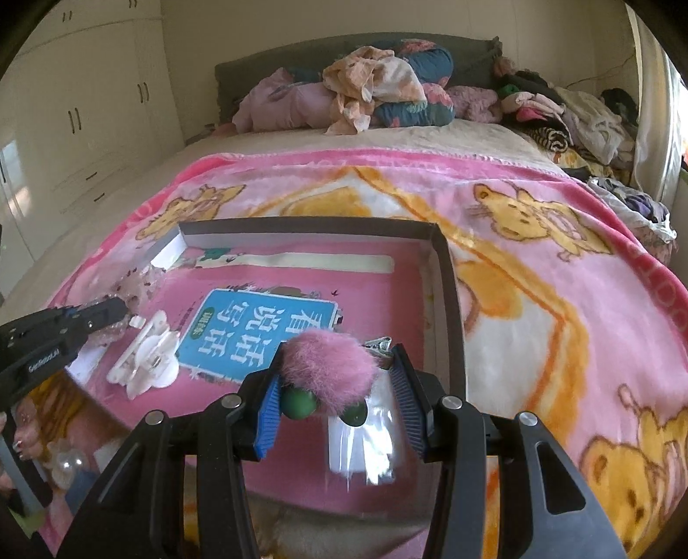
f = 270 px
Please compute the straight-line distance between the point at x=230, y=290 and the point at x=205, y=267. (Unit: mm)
68
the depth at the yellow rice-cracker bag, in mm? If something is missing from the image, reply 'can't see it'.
can't see it
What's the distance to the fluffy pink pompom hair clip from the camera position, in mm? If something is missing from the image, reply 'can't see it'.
94
